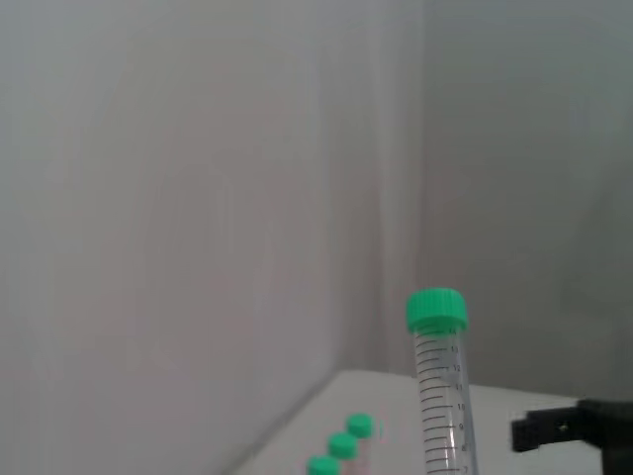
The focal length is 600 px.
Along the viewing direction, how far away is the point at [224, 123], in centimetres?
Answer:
59.4 cm.
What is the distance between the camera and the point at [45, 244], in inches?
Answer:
16.4 in.
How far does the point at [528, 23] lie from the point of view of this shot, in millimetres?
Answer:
942 mm.
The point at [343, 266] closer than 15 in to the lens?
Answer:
No.
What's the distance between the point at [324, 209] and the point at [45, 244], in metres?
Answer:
0.432 m.
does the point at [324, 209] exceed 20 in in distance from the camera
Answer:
Yes.
